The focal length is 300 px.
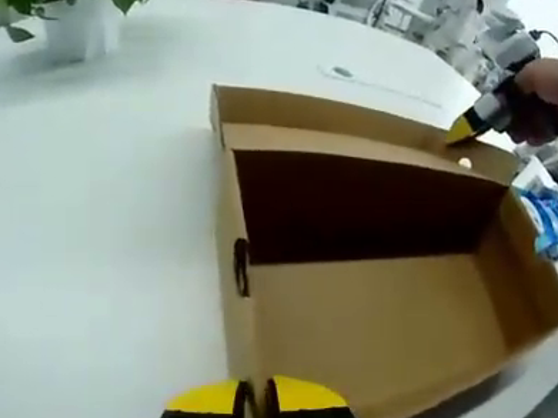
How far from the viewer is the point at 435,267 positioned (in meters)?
0.25

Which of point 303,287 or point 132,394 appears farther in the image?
point 303,287

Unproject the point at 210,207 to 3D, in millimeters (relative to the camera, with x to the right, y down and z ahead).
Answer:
(-58, -2, 254)

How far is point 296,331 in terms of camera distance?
18.6 cm

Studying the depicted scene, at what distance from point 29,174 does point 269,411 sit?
31.2 centimetres

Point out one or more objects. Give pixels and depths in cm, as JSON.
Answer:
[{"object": "lid", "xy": [333, 120], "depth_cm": 32.9}, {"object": "open brown cardboard shoe box", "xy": [390, 320], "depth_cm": 20.6}, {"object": "white table", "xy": [4, 263], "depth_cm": 17.0}]

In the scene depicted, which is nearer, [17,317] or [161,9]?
[17,317]

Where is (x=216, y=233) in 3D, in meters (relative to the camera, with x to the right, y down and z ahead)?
(-0.050, 0.019, 0.238)

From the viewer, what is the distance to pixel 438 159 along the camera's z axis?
349mm

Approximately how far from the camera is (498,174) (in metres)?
0.27

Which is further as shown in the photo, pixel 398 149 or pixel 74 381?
pixel 398 149

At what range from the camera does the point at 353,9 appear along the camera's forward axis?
221.0cm

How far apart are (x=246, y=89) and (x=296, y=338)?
0.23 metres

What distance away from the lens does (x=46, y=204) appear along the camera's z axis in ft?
0.71

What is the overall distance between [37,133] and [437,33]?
3.97 meters

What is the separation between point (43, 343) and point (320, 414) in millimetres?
193

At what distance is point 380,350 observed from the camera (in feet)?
0.62

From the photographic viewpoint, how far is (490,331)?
219mm
